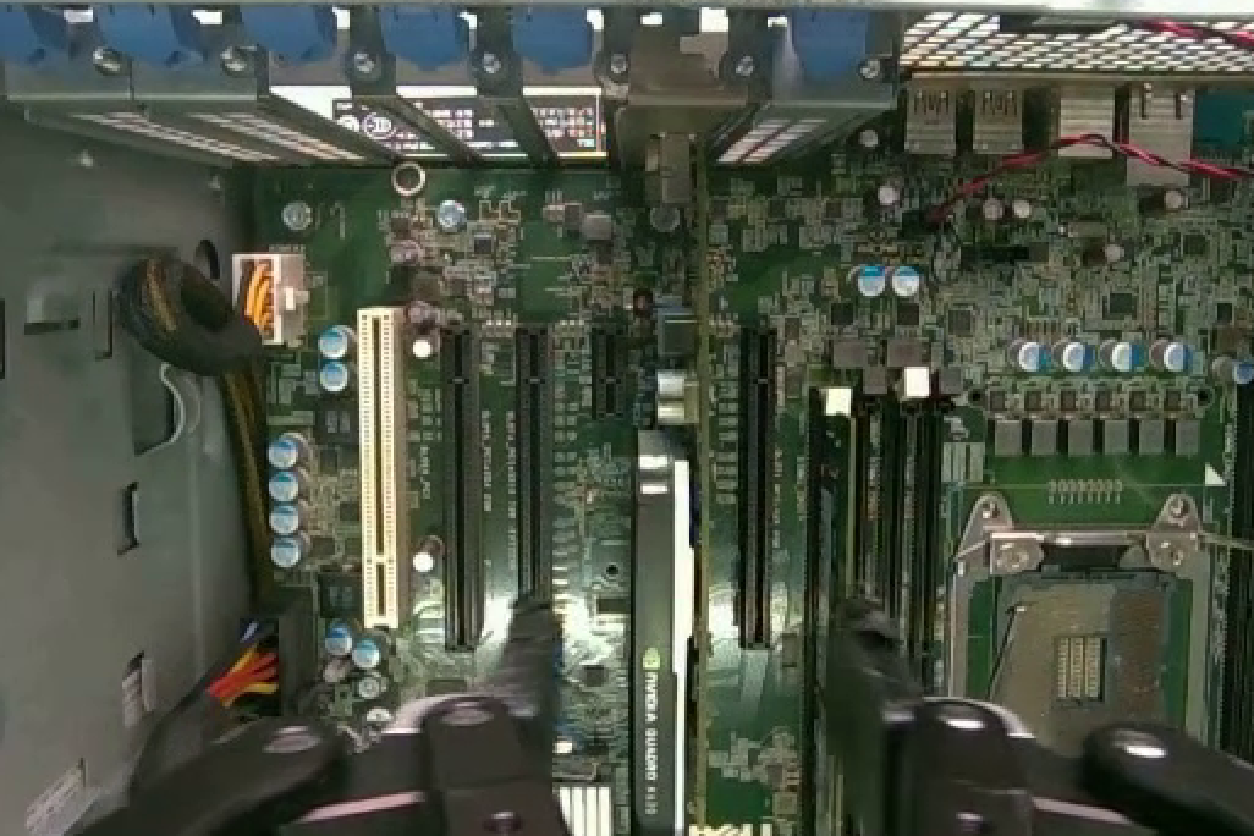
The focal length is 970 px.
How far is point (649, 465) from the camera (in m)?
0.204
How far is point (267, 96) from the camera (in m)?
0.156
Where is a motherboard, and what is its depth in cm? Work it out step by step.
Location: (766, 397)
Edges: (271, 552), (1241, 474)
Size in pixels = √((1241 − 271)² + (552 − 474)²) = 973 px
Actual size ≈ 27.5 cm
Distance = focal length × actual size ÷ size in pixels = 970 × 27.5 ÷ 973 = 27.4 cm
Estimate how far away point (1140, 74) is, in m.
0.230
